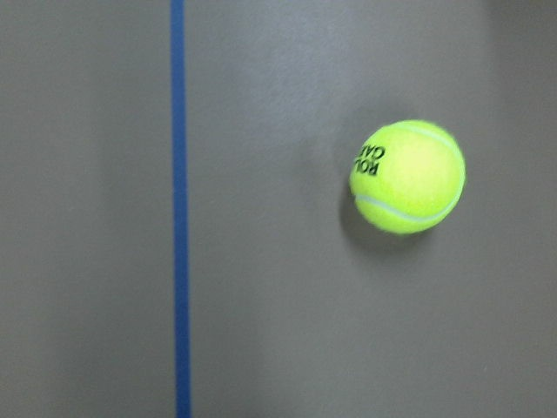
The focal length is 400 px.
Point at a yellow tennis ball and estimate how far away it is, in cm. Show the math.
Pixel: (409, 170)
Edge pixels: (353, 195), (463, 158)
Size in pixels = √((463 − 353)² + (195 − 158)²) = 116 px
Actual size ≈ 7.0 cm
Distance = focal length × actual size / size in pixels = 400 × 7.0 / 116 = 24.1 cm
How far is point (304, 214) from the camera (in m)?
0.279
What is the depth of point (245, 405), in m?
0.259
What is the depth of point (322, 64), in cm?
29.6
